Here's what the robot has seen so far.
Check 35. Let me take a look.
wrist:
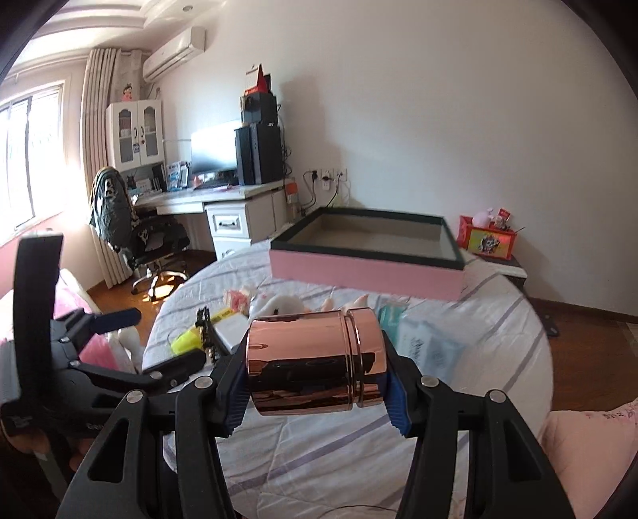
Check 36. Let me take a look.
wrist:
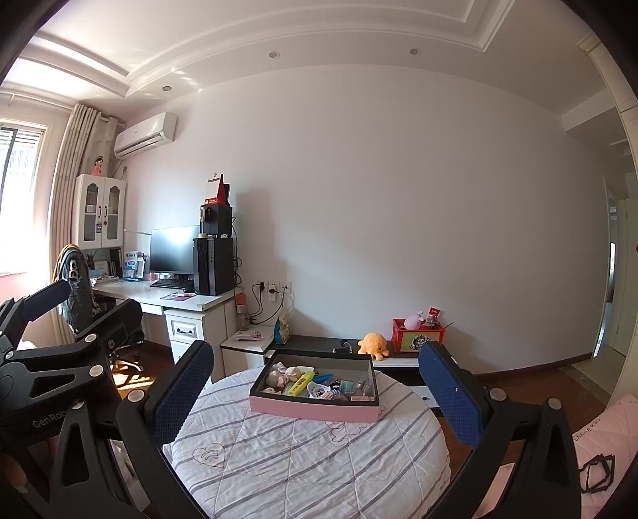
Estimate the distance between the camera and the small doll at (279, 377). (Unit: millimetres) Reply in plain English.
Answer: 546mm or so.
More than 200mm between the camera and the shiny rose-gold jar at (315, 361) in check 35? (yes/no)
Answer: No.
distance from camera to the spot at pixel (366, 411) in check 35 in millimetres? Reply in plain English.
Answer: It's about 172mm away.
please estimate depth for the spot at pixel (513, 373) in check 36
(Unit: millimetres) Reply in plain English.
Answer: 1519mm.
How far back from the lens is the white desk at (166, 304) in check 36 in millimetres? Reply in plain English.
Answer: I'd say 1294mm.
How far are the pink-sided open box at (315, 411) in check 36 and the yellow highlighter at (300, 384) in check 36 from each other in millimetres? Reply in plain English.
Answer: They're about 85mm apart.
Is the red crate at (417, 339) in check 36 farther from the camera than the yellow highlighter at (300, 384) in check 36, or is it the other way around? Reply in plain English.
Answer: The red crate is further.
